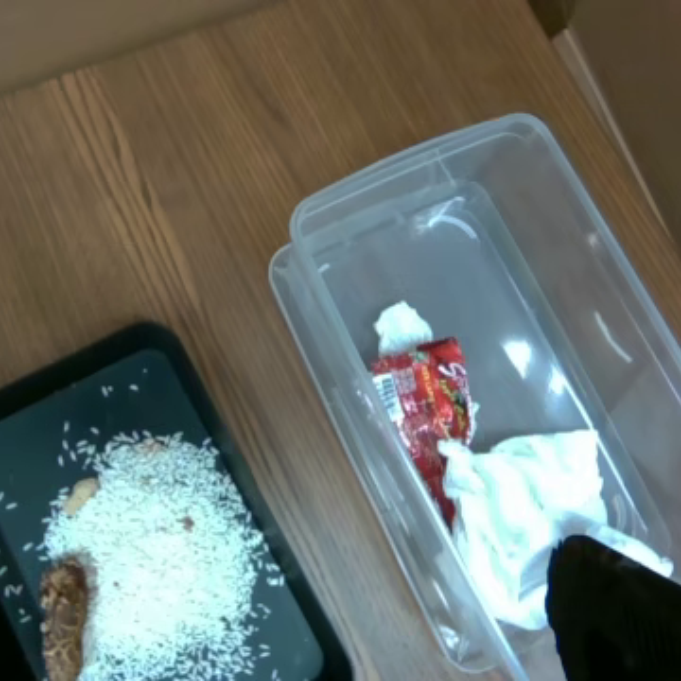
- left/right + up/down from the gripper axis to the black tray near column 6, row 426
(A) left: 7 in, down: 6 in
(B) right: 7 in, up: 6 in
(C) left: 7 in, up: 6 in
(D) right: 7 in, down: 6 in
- A
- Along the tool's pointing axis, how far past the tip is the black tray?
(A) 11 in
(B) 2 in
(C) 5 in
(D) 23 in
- A
